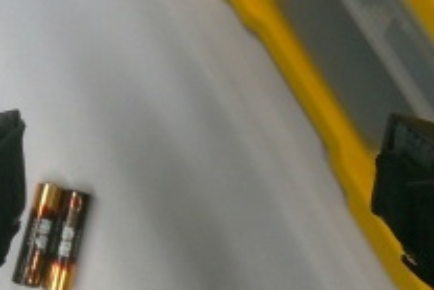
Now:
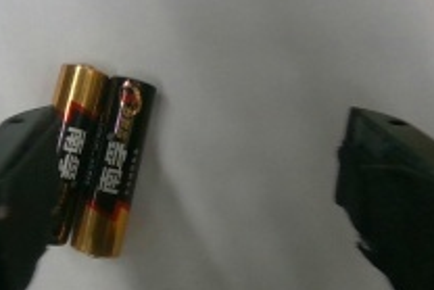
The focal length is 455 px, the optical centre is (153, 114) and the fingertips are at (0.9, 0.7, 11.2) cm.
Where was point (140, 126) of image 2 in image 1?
[82, 218]
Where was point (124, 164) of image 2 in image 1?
[73, 239]
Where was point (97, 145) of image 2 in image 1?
[57, 228]
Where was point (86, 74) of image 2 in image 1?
[52, 188]
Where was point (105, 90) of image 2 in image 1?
[62, 197]
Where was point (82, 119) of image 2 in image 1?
[48, 214]
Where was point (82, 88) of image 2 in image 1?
[49, 197]
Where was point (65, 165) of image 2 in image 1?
[39, 241]
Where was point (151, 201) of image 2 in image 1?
[90, 261]
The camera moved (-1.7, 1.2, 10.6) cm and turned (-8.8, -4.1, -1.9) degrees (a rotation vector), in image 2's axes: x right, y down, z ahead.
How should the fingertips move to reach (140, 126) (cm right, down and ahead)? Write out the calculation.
Match in image 1: (82, 218)
Lens distortion: small, but the shift is too small to rely on once the turn is undone
Depth by eye ≈ 12.7 cm
Right of the camera = (x - centre x) · depth / focal length = (140 - 153) · 12.7 / 455 = -0.4 cm
Down from the camera = (y - centre y) · depth / focal length = (126 - 114) · 12.7 / 455 = 0.3 cm
Offset = (right, down, depth) - fingertips = (-0.4, 0.3, 12.7) - (0.9, 0.7, 11.2) = (-1.3, -0.4, 1.5) cm
If I closed now, would that point be between the fingertips? maybe
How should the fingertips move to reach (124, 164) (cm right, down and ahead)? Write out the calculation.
Match in image 1: (73, 239)
Lens distortion: small, but the shift is too small to rely on once the turn is undone
Depth by eye ≈ 12.4 cm
Right of the camera = (x - centre x) · depth / focal length = (124 - 153) · 12.4 / 455 = -0.8 cm
Down from the camera = (y - centre y) · depth / focal length = (164 - 114) · 12.4 / 455 = 1.4 cm
Offset = (right, down, depth) - fingertips = (-0.8, 1.4, 12.4) - (0.9, 0.7, 11.2) = (-1.7, 0.7, 1.2) cm
If I closed now, would that point be between the fingertips? maybe
